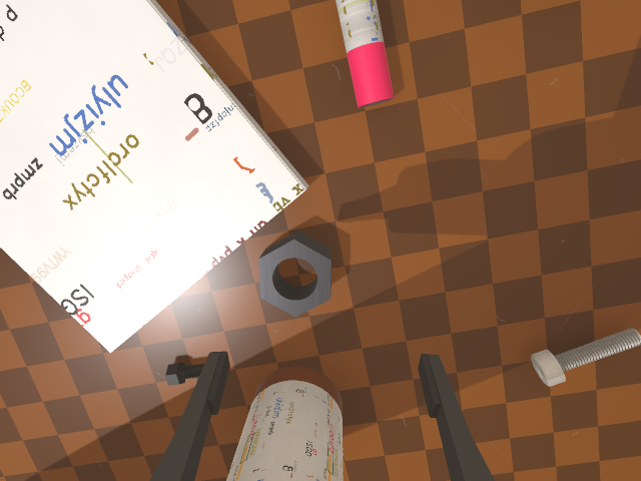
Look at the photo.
Input: What depth would a depth sensor at the camera report for the point at 223,291? A rough figure will do.
Output: 23 cm
Input: checking depth order, the book seen at 123,159 or the bolt seen at 181,373 nearer the camera?
Output: The book
Input: distance the point at 625,469 and the book seen at 123,159
A rough figure will do.
Output: 36 cm
